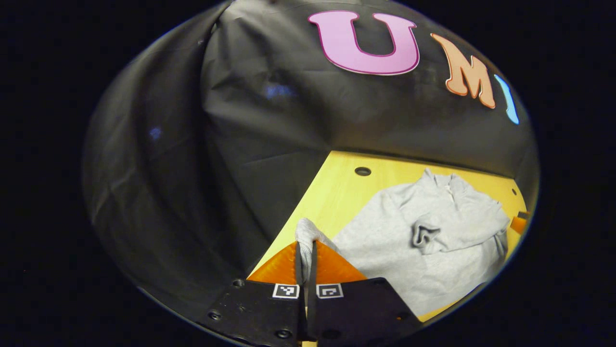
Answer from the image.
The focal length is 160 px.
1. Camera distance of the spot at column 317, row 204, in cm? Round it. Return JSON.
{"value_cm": 37}
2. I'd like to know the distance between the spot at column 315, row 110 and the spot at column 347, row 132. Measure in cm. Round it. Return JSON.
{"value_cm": 13}
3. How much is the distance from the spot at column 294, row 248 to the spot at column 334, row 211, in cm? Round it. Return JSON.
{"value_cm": 24}
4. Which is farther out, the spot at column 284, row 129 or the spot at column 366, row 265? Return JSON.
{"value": "spot at column 284, row 129"}
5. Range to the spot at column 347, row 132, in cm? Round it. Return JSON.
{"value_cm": 48}
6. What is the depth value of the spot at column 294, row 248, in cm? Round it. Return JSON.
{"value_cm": 12}
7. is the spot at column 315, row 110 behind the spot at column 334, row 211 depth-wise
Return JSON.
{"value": true}
